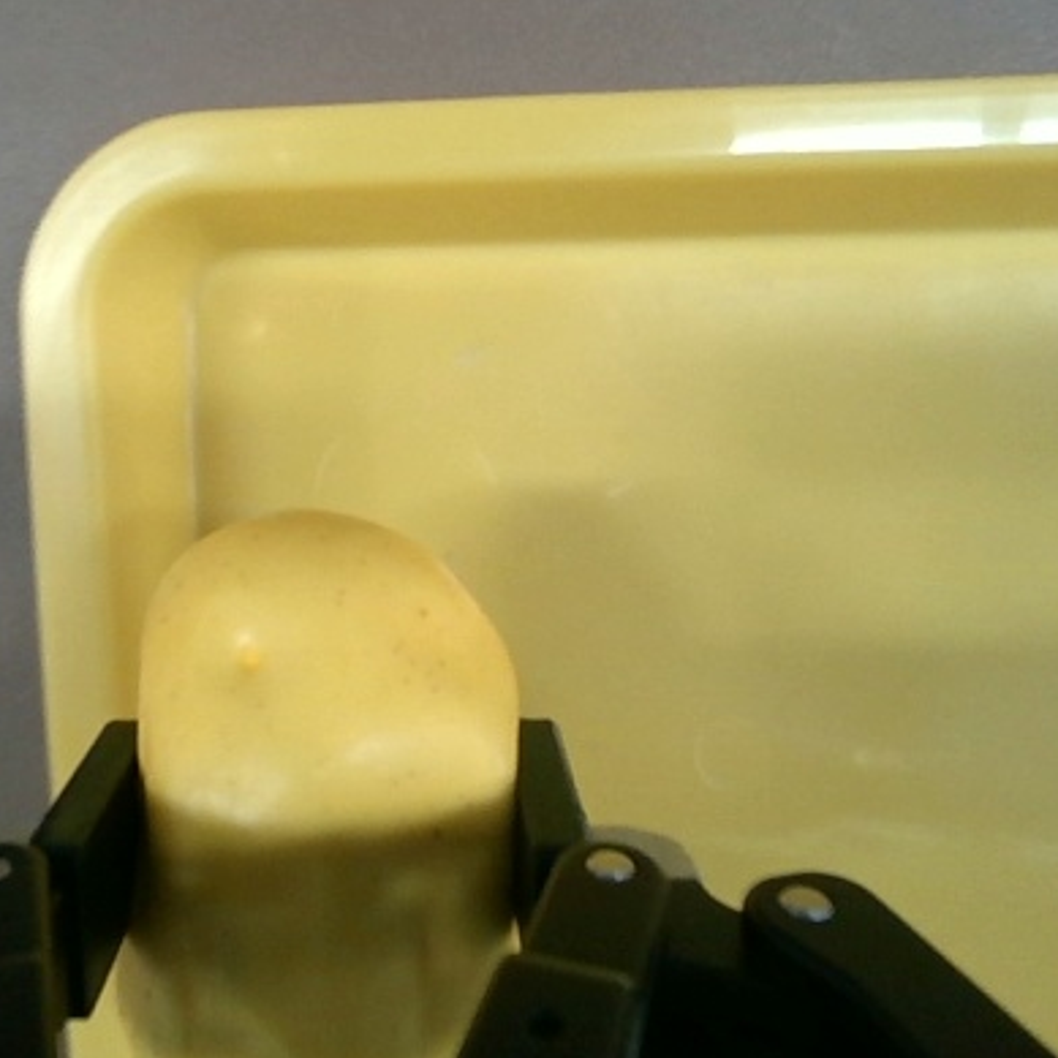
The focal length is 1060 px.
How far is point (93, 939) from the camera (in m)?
0.131
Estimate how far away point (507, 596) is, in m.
0.227
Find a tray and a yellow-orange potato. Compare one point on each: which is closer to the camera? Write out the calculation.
Tray: pixel (825, 466), depth ≈ 21.7 cm
Yellow-orange potato: pixel (316, 656), depth ≈ 13.4 cm
Comparison: 13.4 < 21.7
Closer: yellow-orange potato
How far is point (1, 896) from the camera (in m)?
0.112
